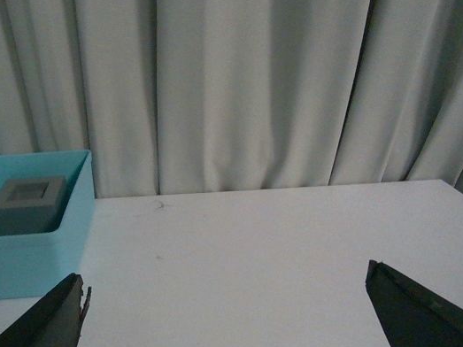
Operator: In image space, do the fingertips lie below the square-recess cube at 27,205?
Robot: yes
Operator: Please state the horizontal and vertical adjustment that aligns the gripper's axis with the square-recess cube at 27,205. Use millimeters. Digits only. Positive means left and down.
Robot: [219, 179]
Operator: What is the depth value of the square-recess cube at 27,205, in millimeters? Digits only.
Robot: 477
